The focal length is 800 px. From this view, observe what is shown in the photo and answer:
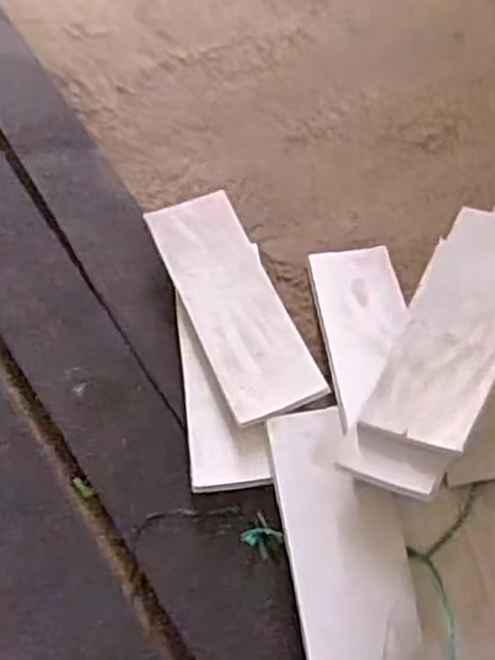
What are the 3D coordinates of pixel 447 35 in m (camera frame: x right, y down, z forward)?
(0.302, -0.444, 1.195)

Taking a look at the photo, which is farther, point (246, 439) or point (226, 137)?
point (226, 137)

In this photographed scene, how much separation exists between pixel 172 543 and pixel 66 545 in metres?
0.10

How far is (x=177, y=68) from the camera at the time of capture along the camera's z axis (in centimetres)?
114.5

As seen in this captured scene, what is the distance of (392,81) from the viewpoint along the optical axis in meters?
1.15

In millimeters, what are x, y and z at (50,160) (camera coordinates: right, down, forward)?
(-257, -222, 1051)

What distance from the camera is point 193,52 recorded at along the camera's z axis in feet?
3.83

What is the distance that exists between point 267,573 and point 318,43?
81.5 cm

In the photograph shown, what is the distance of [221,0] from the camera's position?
4.074ft

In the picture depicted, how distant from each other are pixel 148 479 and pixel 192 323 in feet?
0.57

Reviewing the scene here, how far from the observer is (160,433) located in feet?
2.66

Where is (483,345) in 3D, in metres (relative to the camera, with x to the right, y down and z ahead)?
(0.229, 0.016, 0.768)

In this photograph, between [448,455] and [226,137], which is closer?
[448,455]

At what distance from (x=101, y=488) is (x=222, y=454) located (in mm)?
124

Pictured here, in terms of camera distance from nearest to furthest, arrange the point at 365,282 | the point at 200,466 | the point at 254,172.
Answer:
the point at 200,466 < the point at 365,282 < the point at 254,172

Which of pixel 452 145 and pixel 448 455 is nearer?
pixel 448 455

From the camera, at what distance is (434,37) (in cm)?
119.5

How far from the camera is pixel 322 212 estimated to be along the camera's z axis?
102.6 centimetres

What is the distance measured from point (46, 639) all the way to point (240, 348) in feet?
1.09

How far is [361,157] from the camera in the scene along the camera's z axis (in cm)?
107.9

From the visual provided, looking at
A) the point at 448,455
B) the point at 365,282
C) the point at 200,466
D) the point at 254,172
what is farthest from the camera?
the point at 254,172

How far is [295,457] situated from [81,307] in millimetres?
302

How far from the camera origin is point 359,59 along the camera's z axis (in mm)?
1187
